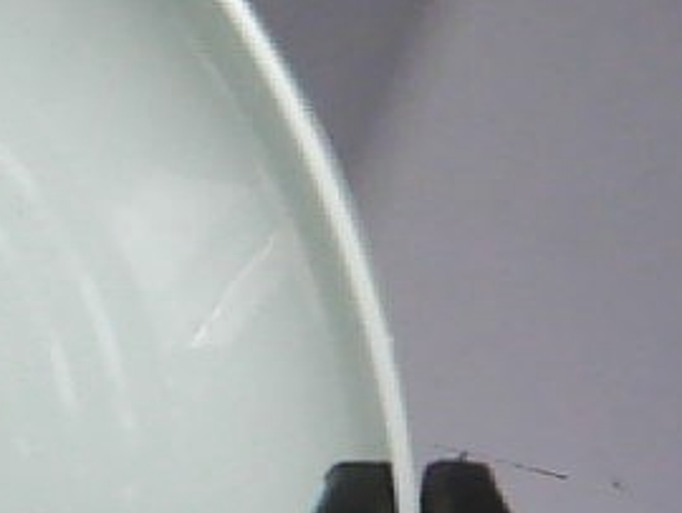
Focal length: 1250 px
| lens-to-point at (64, 238) distance | 15cm |
| the point at (412, 198) camera range | 168cm |
| the point at (11, 334) z-depth | 15cm |
| the point at (185, 157) depth estimate | 14cm |
| 3D distance between the point at (415, 236) and the point at (390, 188) | 10cm |
